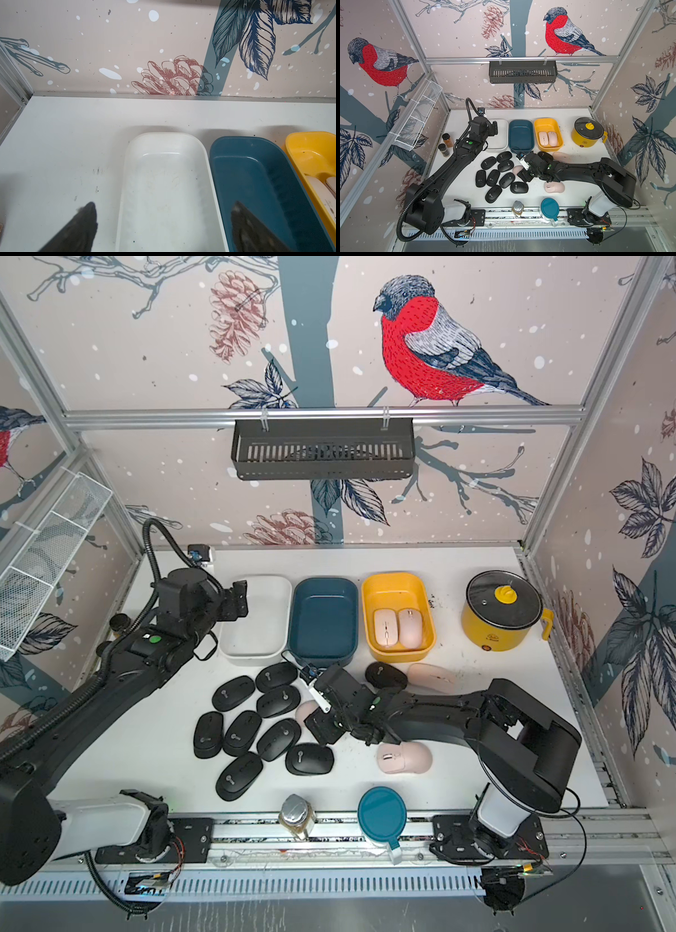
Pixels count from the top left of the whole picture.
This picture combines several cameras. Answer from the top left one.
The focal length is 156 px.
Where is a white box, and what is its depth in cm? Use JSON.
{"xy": [165, 166], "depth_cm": 35.6}
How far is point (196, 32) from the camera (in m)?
0.400
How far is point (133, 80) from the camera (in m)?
0.492
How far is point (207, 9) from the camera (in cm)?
36.5
